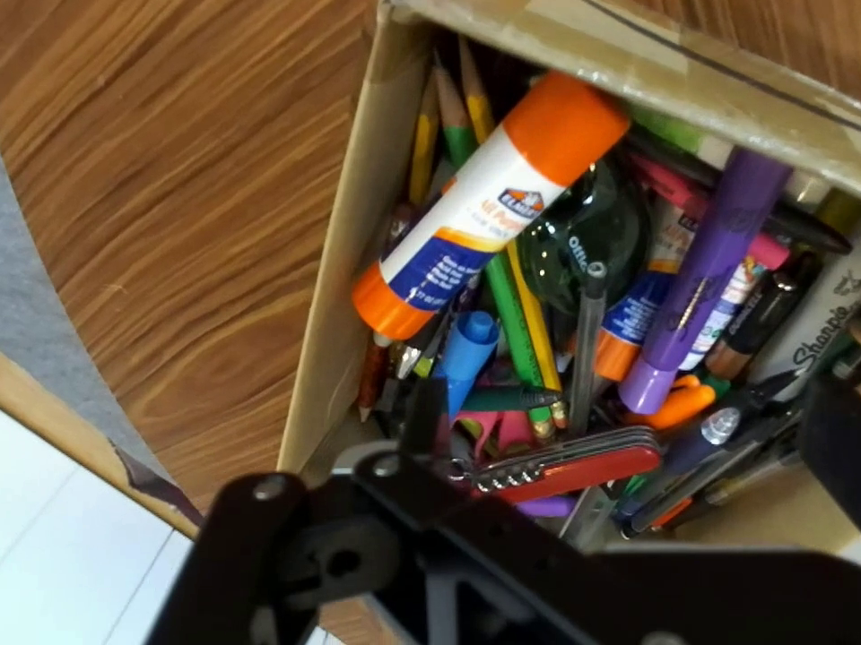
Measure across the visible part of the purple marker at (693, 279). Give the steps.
Real span ≈ 1.6 cm
Opposite edges: (678, 272), (721, 294)
Span in the image = √((721 - 678)² + (294 - 272)²) = 48 px
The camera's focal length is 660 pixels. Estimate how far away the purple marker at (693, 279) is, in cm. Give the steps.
Distance from the camera = focal length · real span / span in the image = 660 · 1.6 / 48 = 22.0 cm
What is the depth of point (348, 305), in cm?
23.5
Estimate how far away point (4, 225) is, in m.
0.894
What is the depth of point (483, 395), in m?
0.275
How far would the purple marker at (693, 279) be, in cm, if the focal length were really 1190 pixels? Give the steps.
Distance from the camera = focal length · real span / span in the image = 1190 · 1.6 / 48 = 39.7 cm
